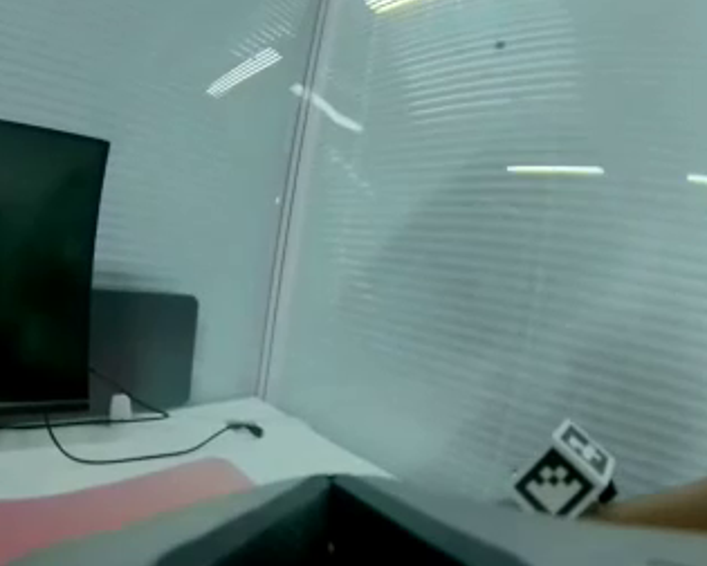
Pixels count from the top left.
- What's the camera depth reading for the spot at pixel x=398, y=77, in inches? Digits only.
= 27.2
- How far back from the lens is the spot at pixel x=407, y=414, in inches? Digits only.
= 24.4
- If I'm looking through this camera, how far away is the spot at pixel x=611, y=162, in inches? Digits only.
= 18.1
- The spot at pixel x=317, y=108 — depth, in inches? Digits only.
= 32.3
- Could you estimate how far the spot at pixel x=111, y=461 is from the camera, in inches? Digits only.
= 16.5
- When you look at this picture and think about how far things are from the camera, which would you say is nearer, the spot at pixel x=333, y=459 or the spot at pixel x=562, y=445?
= spot at pixel x=562, y=445
